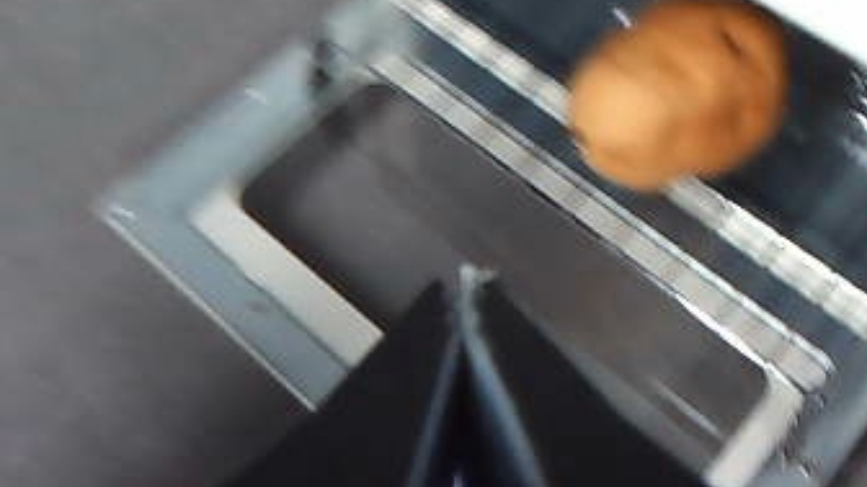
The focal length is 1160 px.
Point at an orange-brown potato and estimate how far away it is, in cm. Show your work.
Location: (677, 96)
Endpoints: (571, 115), (784, 62)
Size in pixels = √((784 - 571)² + (115 - 62)²) = 219 px
True size ≈ 7.8 cm
Depth = focal length × true size / size in pixels = 1160 × 7.8 / 219 = 41.3 cm
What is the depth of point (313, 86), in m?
0.550
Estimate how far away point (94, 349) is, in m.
0.509
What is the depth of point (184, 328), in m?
0.513
